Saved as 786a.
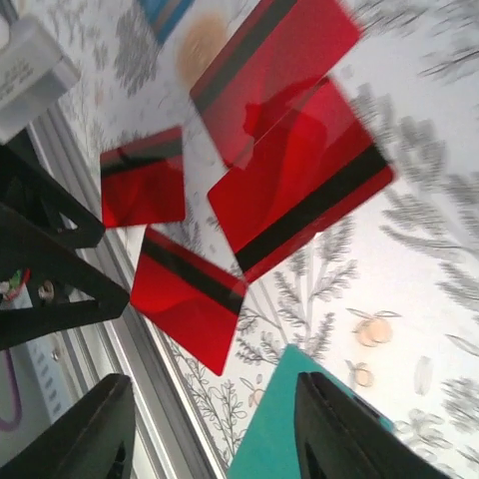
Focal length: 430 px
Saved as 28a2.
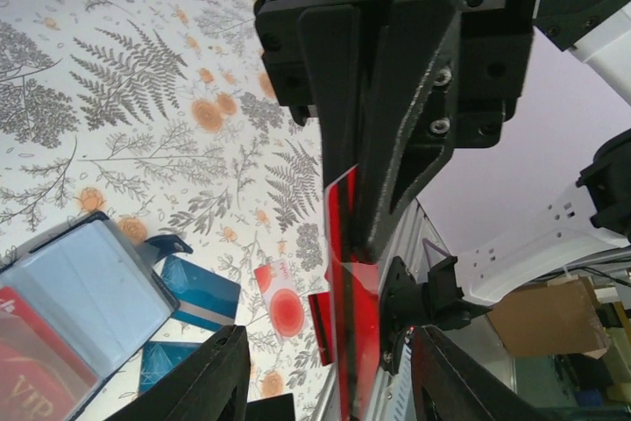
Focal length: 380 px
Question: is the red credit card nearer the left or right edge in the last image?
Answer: left

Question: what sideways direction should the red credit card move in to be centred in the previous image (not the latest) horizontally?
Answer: left

